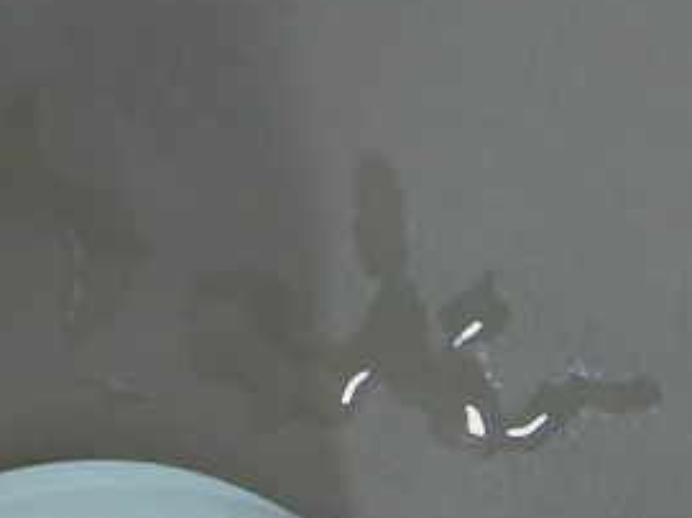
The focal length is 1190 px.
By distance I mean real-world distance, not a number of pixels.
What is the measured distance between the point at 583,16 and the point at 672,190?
0.030 m

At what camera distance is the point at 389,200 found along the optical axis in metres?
0.170

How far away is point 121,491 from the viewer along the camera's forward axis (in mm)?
156

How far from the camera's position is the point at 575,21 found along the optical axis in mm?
169

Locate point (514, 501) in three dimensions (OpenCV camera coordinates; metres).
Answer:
(0.025, 0.037, 0.189)

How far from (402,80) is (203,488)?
62mm

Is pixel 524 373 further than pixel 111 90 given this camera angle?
Yes

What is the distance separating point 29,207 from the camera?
0.157 meters

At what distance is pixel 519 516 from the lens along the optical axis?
0.190 m

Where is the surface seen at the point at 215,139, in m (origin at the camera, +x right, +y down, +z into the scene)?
(-0.018, -0.016, 0.161)

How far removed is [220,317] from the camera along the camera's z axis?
168 millimetres

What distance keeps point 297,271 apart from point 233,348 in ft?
0.047

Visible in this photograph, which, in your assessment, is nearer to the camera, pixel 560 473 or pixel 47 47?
pixel 47 47

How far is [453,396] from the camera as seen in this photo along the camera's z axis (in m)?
0.181

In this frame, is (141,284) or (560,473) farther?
(560,473)

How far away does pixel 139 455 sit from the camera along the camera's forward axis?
0.562 ft

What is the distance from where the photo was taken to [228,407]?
173 mm

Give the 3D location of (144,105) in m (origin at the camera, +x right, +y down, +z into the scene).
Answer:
(-0.027, -0.021, 0.157)
